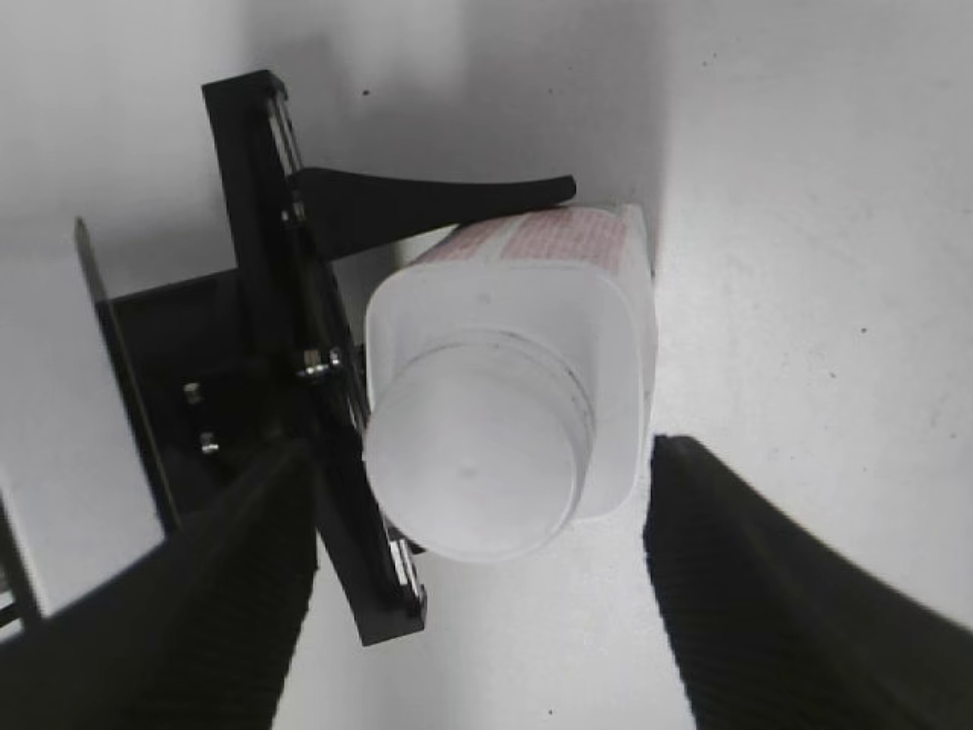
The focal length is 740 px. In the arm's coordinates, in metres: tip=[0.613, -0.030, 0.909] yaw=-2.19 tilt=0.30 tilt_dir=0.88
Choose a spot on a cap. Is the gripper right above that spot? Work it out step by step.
Cap: pixel (476, 446)
Where the gripper would land: (491, 475)
Gap right in the image ≈ -0.003 m
Gap up in the image ≈ 0.005 m
Image right, in the arm's axes = (cos(yaw), sin(yaw)) = (cos(-2.19), sin(-2.19)) = (-0.580, -0.814)
Image up, in the arm's axes = (-sin(yaw), cos(yaw)) = (0.814, -0.580)
Move = gap right * image right + gap up * image up = -0.003 * (-0.580, -0.814) + 0.005 * (0.814, -0.580) = (0.006, 0.000) m
Goal = tip + move = (0.613, -0.030) + (0.006, 0.000) = (0.619, -0.030) m
Distance to move = sqrt(0.006^2 + 0.000^2) = 0.006 m
Lined up (within 0.02 m)? 0.006 < 0.02, so yes
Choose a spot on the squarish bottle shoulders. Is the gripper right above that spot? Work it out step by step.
Squarish bottle shoulders: pixel (614, 327)
Where the gripper would land: (491, 475)
Gap right in the image ≈ 0.016 m
Gap up in the image ≈ 0.017 m
Image right, in the arm's axes = (cos(yaw), sin(yaw)) = (cos(-2.19), sin(-2.19)) = (-0.580, -0.814)
Image up, in the arm's axes = (-sin(yaw), cos(yaw)) = (0.814, -0.580)
Move = gap right * image right + gap up * image up = 0.016 * (-0.580, -0.814) + 0.017 * (0.814, -0.580) = (0.005, -0.023) m
Goal = tip + move = (0.613, -0.030) + (0.005, -0.023) = (0.618, -0.053) m
Distance to move = sqrt(0.005^2 + (-0.023)^2) = 0.024 m
Lined up (within 0.02 m)? 0.024 >= 0.02, so no
